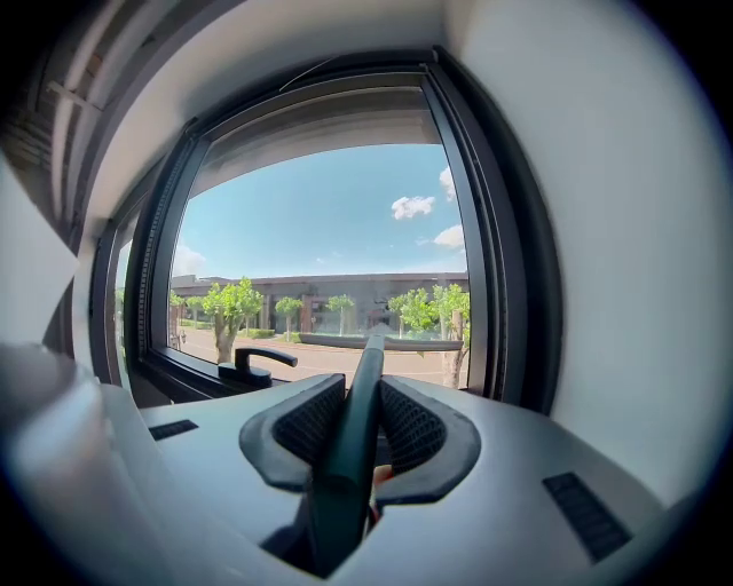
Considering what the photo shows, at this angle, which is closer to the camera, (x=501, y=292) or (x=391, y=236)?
(x=501, y=292)

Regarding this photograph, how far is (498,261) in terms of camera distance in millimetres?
178

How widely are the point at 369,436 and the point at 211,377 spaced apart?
36.3 cm

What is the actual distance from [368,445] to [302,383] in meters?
0.048

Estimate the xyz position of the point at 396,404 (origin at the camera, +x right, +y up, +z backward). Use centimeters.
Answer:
(1.8, -6.3, -8.4)

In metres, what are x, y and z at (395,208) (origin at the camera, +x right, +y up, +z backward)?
(0.059, 0.147, -0.295)

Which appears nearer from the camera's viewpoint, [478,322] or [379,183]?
[478,322]

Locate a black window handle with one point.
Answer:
(244, 358)

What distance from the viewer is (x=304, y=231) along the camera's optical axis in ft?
1.039

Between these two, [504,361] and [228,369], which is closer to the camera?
[504,361]

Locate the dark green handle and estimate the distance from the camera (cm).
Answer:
(353, 441), 6.9 cm

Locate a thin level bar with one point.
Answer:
(378, 341)

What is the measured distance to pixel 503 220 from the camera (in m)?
0.170

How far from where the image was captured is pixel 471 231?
223 mm

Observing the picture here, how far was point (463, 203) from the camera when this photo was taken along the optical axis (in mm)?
233

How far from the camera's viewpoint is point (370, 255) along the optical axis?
297mm

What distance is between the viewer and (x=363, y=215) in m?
0.301

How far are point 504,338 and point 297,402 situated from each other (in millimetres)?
222

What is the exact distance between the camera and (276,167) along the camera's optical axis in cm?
35.0

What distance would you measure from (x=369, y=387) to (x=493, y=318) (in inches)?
7.20
